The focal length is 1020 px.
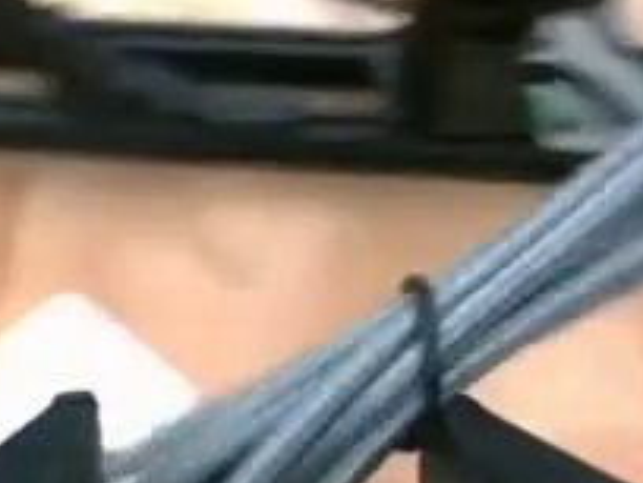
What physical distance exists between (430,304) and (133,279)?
0.287 m

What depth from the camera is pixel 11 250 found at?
382 millimetres

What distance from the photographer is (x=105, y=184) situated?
0.412 m

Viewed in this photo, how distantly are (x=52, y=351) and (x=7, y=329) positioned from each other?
0.021 meters

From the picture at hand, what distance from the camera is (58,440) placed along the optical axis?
0.088 m

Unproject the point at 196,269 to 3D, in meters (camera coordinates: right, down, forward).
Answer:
(-0.048, 0.011, 0.385)

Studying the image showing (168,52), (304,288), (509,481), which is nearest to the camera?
(509,481)

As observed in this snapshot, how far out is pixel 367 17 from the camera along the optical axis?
48.7 centimetres

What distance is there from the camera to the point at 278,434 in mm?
100

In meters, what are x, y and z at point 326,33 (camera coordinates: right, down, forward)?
(0.000, -0.090, 0.451)

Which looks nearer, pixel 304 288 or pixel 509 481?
pixel 509 481

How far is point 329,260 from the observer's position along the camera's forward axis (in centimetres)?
39.6

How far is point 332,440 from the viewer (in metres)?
0.101

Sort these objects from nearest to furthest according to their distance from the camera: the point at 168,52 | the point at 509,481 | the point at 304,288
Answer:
the point at 509,481 → the point at 304,288 → the point at 168,52

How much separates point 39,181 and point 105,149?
3.1 centimetres

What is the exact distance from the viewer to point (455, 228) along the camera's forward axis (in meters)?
0.414

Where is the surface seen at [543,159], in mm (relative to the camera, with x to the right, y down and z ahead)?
(87, -33, 429)

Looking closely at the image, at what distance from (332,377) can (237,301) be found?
0.278m

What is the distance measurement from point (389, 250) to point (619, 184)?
29.2cm

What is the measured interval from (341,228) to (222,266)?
2.00 inches

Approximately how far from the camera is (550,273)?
10.6 cm

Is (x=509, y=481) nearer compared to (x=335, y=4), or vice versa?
(x=509, y=481)
